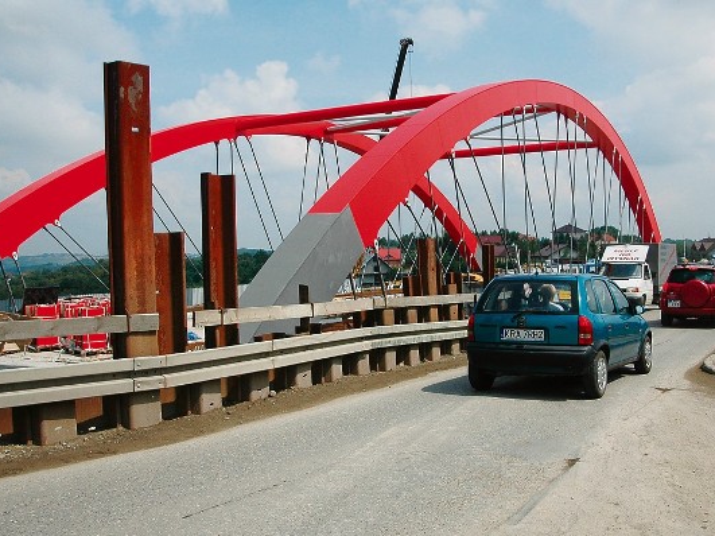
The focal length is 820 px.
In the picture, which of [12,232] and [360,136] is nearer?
[12,232]

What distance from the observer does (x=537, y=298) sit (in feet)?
34.0

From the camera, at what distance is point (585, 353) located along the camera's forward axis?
9.91 meters

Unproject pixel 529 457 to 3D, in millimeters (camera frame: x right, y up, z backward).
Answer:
(1435, -1575, -6834)

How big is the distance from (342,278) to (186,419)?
534 centimetres

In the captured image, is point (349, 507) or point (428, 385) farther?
point (428, 385)

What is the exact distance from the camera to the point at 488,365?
10351 millimetres

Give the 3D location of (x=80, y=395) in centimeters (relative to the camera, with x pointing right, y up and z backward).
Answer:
(-248, -114, -730)

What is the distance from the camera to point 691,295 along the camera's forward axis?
2356 cm

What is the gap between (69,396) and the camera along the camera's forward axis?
720 cm

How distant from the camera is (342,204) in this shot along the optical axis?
46.2 ft

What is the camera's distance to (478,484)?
19.6ft

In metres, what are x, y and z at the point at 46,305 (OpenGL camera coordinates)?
(-8.72, -1.04, -22.89)

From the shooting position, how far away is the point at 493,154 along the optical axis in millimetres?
36369

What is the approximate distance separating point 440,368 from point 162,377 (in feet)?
20.4

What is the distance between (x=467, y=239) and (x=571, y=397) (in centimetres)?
3614

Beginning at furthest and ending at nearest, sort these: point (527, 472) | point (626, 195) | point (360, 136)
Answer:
point (626, 195) > point (360, 136) > point (527, 472)

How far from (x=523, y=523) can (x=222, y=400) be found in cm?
521

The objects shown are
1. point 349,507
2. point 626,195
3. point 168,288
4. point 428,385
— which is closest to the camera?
point 349,507

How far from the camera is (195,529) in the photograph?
491 cm

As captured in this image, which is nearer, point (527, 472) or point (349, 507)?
point (349, 507)

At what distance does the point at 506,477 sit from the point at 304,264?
22.9ft

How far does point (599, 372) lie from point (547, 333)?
2.73 feet
